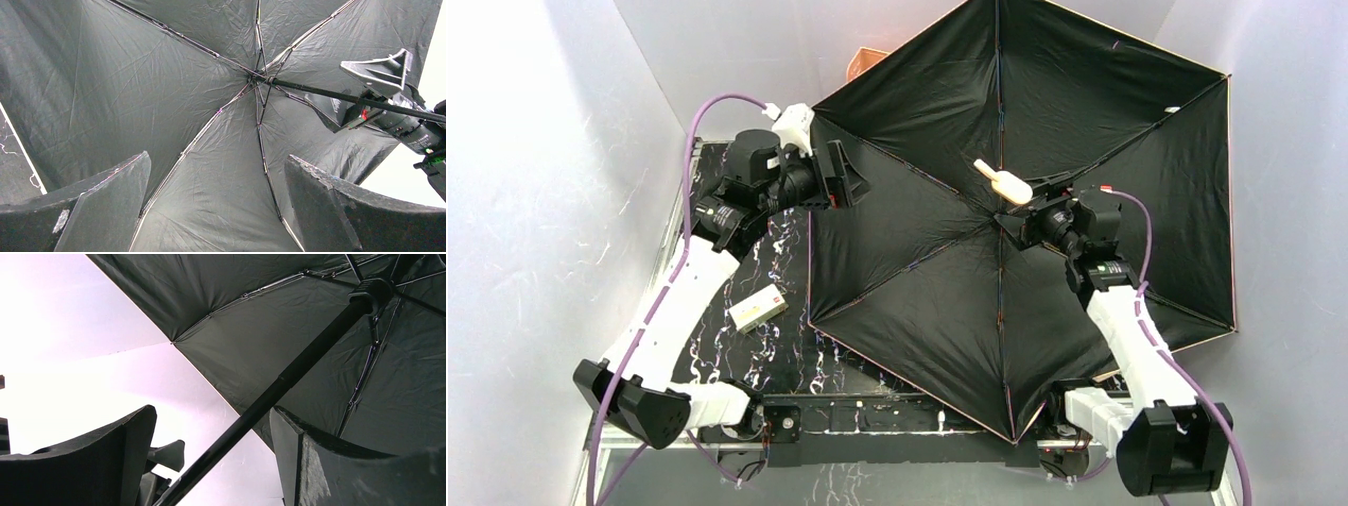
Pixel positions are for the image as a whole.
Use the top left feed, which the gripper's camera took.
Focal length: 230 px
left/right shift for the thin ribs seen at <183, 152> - left: 6.4 centimetres
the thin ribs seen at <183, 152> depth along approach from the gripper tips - 16.1 centimetres
